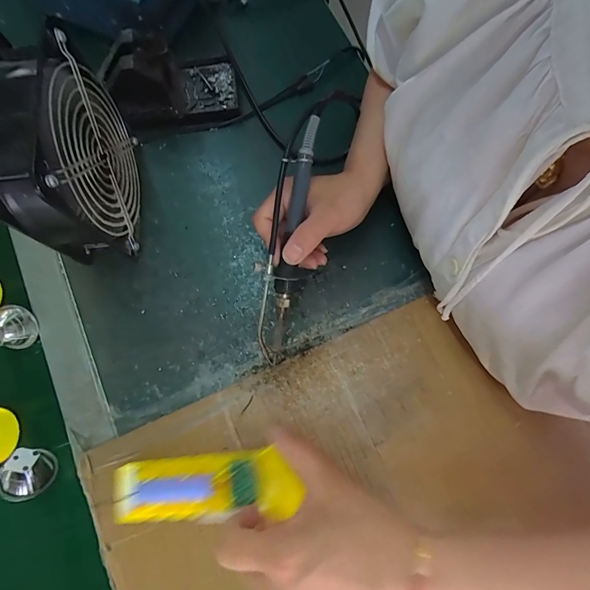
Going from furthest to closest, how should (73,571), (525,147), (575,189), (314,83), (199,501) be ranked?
(314,83) → (73,571) → (199,501) → (525,147) → (575,189)

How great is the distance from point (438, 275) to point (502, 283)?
0.061 m

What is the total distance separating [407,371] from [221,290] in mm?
195

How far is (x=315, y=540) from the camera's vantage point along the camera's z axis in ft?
0.668

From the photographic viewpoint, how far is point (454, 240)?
10.21 inches

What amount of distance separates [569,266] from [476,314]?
0.079 meters

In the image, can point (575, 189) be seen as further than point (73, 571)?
No

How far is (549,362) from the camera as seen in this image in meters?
0.228

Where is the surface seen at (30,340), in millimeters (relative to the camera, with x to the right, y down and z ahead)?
(-251, 43, 340)

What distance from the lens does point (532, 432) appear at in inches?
12.06

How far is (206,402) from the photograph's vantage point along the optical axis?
1.068 feet

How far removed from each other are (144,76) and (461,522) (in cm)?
47.7

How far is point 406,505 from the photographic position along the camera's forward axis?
0.301 m

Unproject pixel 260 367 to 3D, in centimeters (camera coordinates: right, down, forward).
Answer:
(-3.3, 6.8, 33.6)

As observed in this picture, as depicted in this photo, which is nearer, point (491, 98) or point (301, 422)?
point (491, 98)

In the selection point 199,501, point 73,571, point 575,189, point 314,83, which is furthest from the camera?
point 314,83

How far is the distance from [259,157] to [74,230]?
0.654ft

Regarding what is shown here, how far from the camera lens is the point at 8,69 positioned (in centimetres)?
24.1

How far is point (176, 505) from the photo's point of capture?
0.274 m

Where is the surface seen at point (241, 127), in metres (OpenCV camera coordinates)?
(-0.060, -0.187, 0.400)

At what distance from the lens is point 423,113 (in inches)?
10.28

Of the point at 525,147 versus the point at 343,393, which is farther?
the point at 343,393

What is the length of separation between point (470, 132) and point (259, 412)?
272mm
